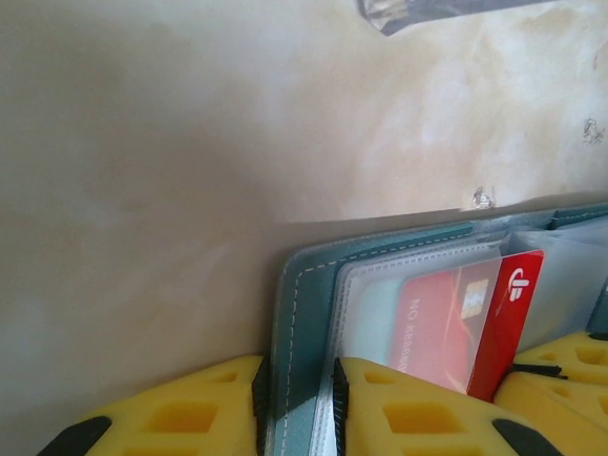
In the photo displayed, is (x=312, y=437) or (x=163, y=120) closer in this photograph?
(x=163, y=120)

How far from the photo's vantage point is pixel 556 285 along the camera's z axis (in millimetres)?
134

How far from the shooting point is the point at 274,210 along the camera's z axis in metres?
0.079

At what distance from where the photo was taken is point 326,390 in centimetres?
9.3

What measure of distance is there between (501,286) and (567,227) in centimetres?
3.9

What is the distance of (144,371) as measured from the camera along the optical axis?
3.03 inches

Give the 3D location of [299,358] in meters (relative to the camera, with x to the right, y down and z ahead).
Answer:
(-0.001, 0.027, 0.086)

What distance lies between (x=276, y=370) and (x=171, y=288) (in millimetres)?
28

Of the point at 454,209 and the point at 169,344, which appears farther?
the point at 454,209

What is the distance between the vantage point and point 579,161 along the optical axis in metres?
0.136

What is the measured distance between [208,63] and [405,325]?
72mm

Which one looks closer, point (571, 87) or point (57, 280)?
point (57, 280)

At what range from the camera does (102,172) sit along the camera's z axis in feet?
0.199

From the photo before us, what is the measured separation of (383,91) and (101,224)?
5.8 centimetres

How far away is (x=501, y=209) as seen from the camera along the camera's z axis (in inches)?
4.77

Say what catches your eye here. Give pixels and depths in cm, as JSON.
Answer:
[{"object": "card holder", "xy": [311, 285], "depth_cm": 8.1}]

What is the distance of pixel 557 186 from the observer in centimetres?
13.4

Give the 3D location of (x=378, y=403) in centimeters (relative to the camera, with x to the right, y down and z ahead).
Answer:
(1.2, 2.9, 6.9)
